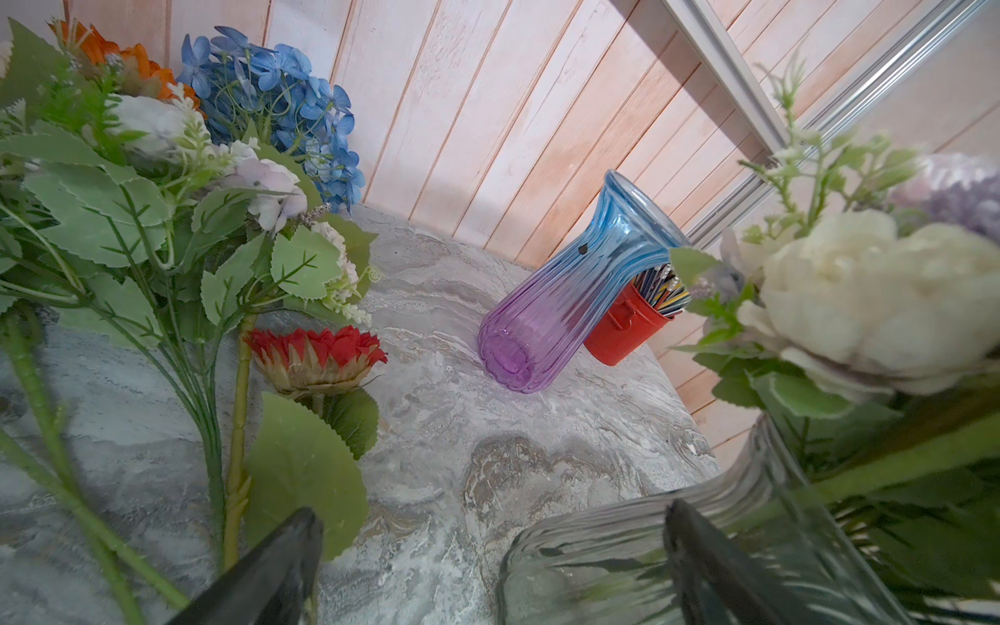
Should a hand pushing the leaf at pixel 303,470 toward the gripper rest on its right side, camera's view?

No

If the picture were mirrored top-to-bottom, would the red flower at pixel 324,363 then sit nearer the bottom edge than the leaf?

Yes

